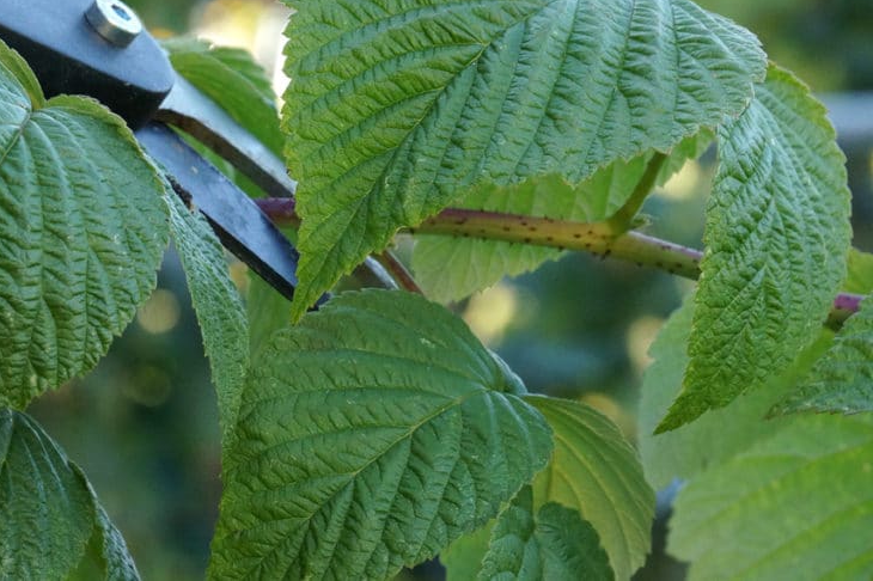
[request] Tell me the distance from the viewpoint to the metal blade located at (224, 208). No need to be exact.
[reply] 381 millimetres
[request] The plant stem located at (561, 237) vs point (492, 133): is the first one farther from the camera? (yes/no)
[reply] yes
[request] How far does the camera sit from point (286, 442)? No need to be exact.
[reply] 346 millimetres
[request] Estimate depth: point (611, 452). No need to be exact.
[reply] 386 millimetres
[request] Work out how far point (522, 101) is from the camera's viewpoint. No need to be exact.
[reply] 340 millimetres
[request] what is distance between the plant stem located at (561, 237) and the metal blade located at (224, 208)
No need to be exact.
[reply] 64 millimetres
